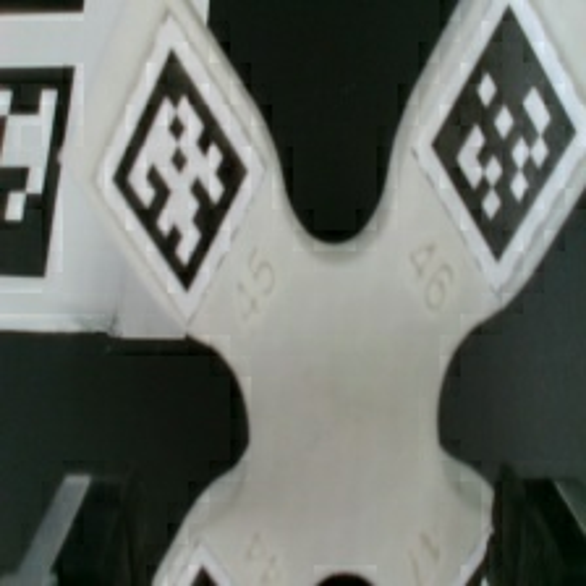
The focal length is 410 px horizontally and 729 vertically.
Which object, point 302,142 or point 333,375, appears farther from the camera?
point 302,142

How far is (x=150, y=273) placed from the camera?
87 mm

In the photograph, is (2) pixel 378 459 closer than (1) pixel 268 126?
Yes

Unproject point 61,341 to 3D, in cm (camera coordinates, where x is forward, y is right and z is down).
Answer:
(13.8, -7.8, 1.0)

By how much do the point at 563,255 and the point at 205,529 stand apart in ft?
0.388

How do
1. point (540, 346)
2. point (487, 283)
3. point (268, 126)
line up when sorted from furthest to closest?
1. point (268, 126)
2. point (540, 346)
3. point (487, 283)

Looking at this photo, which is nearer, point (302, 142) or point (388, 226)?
point (388, 226)

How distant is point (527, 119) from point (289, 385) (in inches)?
2.16

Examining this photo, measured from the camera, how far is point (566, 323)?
0.129m

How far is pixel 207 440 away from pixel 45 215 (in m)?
0.076

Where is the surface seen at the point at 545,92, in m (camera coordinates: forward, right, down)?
(0.077, 0.046, -0.020)

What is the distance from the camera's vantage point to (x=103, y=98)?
83 millimetres

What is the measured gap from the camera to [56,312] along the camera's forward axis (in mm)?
140

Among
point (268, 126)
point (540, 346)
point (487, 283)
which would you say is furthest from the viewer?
point (268, 126)

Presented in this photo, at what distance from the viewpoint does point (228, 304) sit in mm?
87

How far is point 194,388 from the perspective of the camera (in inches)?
5.23

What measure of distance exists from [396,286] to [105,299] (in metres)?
0.102

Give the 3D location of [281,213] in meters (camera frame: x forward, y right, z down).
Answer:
(0.084, -0.003, -0.009)

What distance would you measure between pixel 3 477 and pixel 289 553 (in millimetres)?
99

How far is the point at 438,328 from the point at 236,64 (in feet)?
0.332

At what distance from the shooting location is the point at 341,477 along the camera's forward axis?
9.0 centimetres

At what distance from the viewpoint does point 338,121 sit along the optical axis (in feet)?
0.482

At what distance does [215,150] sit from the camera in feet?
0.274
